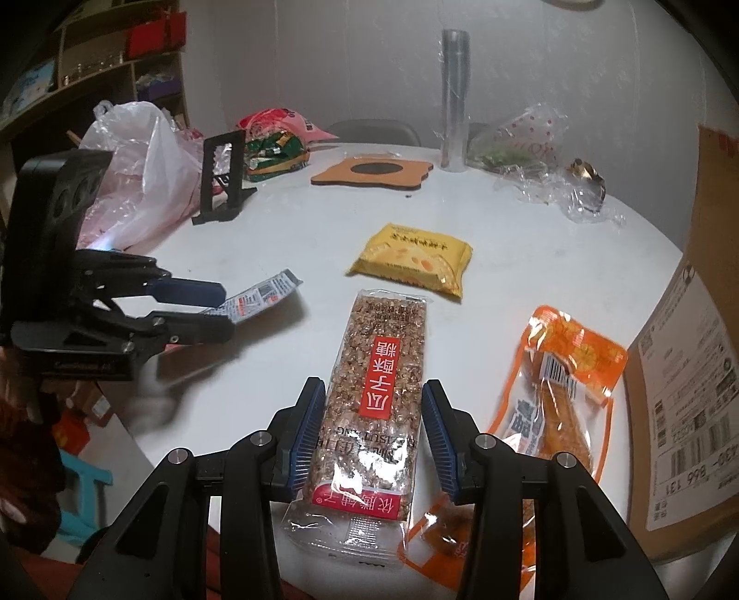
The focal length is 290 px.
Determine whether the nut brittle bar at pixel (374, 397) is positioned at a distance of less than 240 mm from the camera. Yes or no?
Yes.

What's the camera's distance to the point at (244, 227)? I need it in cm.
33.0 cm.

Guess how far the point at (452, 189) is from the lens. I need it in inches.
16.0 in.

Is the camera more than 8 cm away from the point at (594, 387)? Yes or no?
Yes.

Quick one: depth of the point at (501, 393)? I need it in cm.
15.1 cm.

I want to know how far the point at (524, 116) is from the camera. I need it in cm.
36.0 cm.

